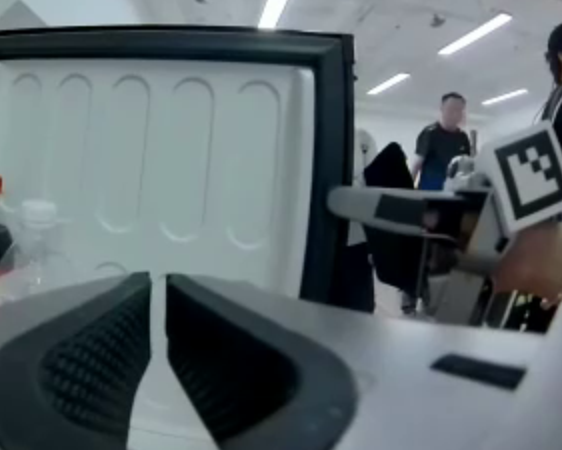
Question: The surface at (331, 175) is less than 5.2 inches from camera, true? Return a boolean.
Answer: False

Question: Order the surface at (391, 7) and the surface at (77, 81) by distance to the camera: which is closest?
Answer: It's the surface at (77, 81).

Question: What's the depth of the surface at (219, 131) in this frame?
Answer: The camera is 9.4 inches from the surface at (219, 131).

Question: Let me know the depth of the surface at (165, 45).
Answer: 8.4 inches from the camera.

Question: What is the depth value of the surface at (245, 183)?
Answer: It's 10.0 inches away.

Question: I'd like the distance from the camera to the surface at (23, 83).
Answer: Looks like 7.8 inches.

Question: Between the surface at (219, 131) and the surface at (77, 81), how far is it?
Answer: Just about 5.6 inches.

